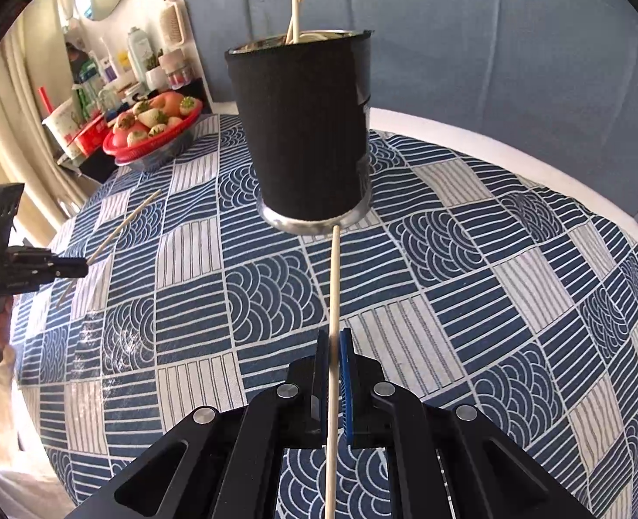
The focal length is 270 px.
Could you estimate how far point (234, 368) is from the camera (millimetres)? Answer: 174 millimetres
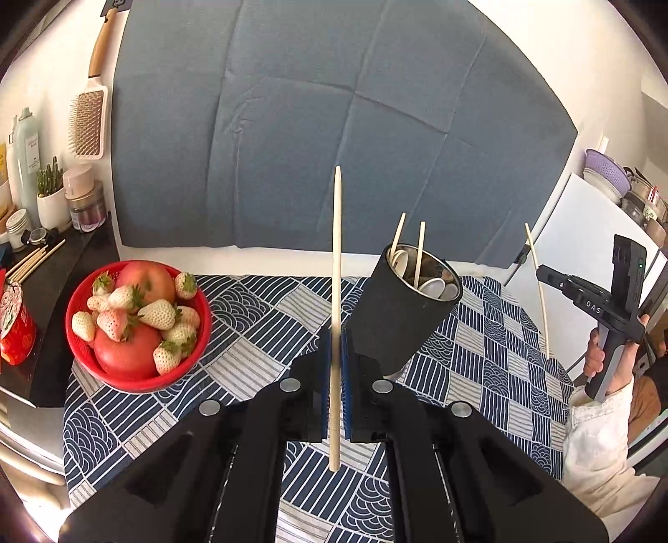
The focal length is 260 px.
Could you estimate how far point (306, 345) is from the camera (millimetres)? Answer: 342 millimetres
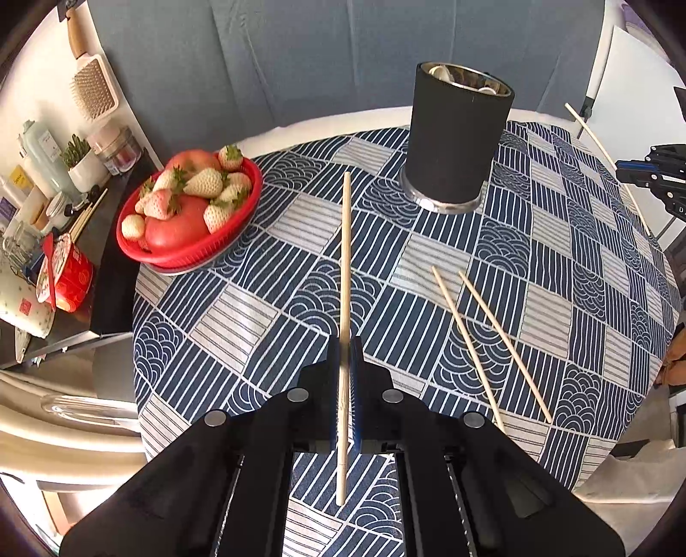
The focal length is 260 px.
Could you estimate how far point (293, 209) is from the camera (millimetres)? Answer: 316 millimetres
